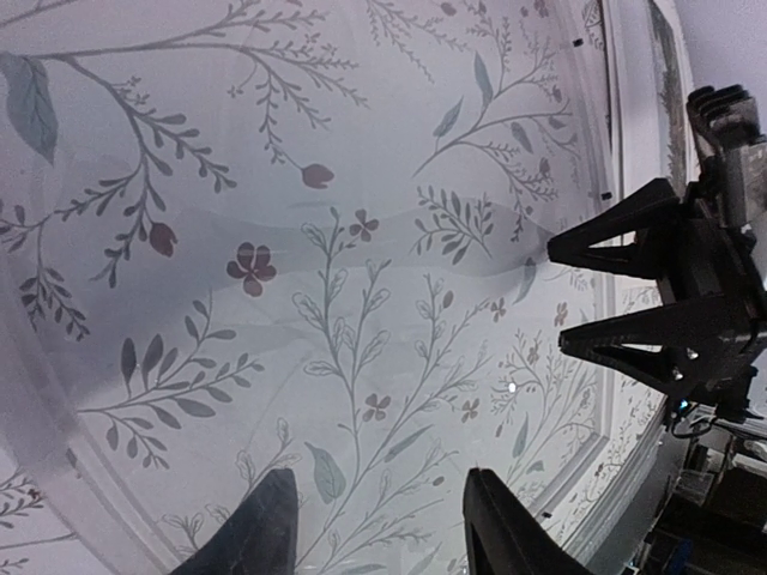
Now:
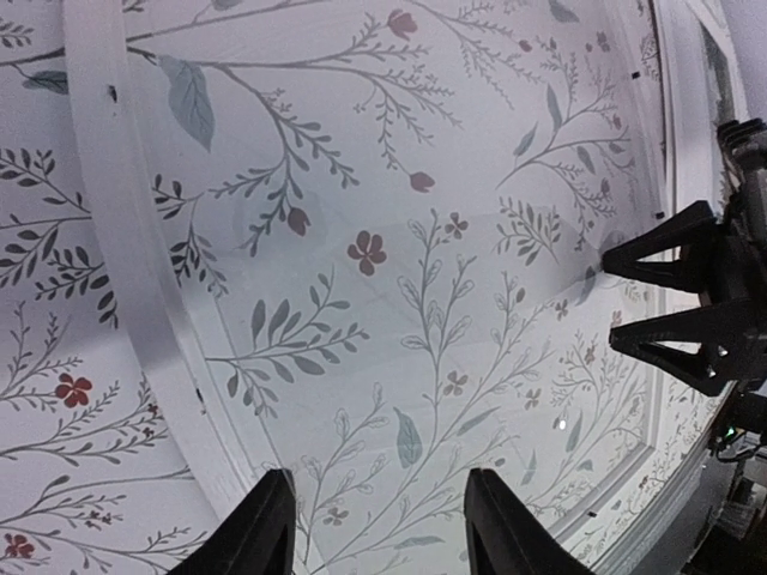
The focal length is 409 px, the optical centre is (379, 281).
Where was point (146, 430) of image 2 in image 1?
[31, 492]
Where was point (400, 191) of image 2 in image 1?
[290, 189]
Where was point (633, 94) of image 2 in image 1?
[575, 63]
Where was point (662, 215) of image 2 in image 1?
[609, 195]
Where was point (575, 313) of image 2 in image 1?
[514, 311]
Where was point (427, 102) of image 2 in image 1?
[323, 78]
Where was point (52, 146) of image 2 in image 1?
out of view
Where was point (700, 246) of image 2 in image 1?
[659, 229]
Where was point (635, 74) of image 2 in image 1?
[578, 42]
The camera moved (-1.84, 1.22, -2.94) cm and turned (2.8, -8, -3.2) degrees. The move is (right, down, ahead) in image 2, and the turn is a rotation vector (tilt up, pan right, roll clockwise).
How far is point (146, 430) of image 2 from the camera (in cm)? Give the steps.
Match in image 1: (31, 492)
Lens distortion: too large to triangulate
Depth by eye ~ 13.1 cm
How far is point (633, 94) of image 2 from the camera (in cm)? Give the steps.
Match in image 1: (575, 63)
Lens distortion: too large to triangulate
Depth by eye ~ 24.7 cm
